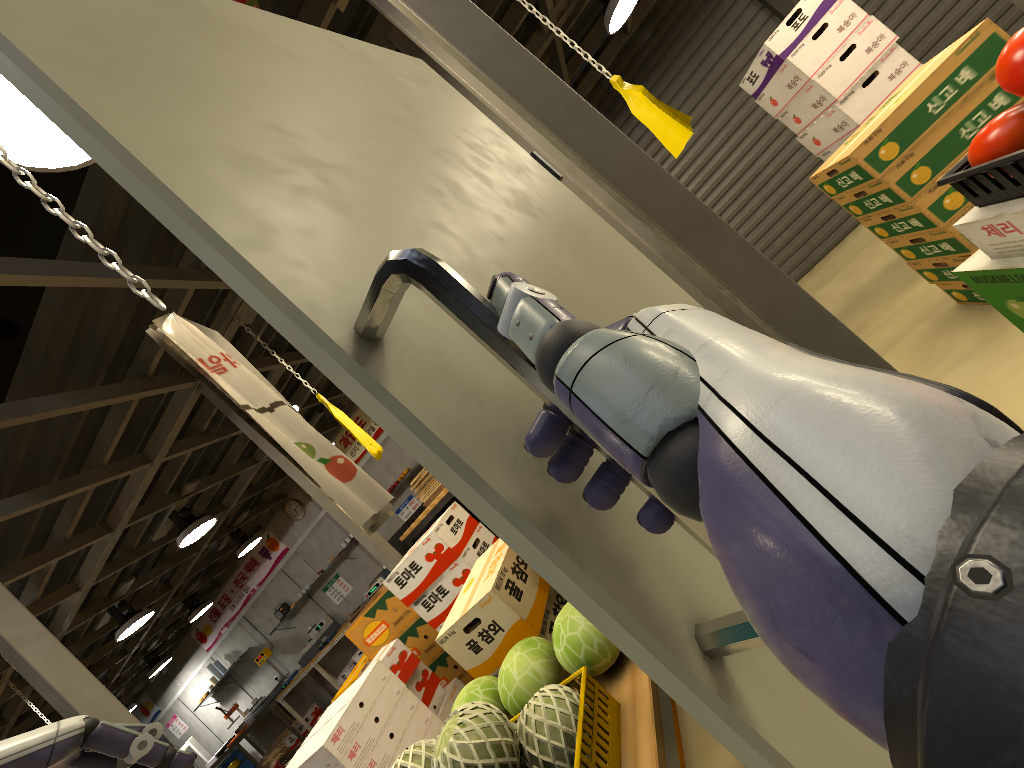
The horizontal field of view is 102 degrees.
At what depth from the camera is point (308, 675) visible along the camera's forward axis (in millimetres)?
6159

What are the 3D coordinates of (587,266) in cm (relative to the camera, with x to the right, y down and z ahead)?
(7.0, -10.9, 38.2)

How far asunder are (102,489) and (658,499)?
375.7 centimetres

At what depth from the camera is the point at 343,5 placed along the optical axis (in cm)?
146.9

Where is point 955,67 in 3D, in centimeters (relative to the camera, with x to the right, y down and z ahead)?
(148.2, -105.7, 138.1)

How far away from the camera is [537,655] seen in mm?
974

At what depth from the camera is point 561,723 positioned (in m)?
0.709

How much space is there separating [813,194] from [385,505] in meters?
4.361

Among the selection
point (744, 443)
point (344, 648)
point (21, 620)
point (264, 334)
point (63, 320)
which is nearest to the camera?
point (744, 443)

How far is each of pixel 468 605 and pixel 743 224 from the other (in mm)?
3858

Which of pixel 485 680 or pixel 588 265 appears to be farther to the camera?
pixel 485 680

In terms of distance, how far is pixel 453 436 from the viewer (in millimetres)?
174

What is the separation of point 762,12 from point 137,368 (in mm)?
5047

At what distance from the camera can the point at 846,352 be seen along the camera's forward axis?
654 millimetres

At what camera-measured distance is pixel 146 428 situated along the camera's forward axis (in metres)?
2.572

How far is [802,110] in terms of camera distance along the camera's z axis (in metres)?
2.167

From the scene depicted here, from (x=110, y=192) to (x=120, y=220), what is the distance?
0.497 ft

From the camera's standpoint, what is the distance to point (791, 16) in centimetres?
194.6

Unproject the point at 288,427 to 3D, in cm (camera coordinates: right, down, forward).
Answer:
(-31.8, 6.2, 58.8)

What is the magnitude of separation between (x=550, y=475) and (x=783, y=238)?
4.371m

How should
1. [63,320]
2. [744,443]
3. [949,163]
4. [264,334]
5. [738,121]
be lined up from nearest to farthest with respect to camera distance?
[744,443], [949,163], [63,320], [264,334], [738,121]

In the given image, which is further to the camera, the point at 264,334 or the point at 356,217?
the point at 264,334
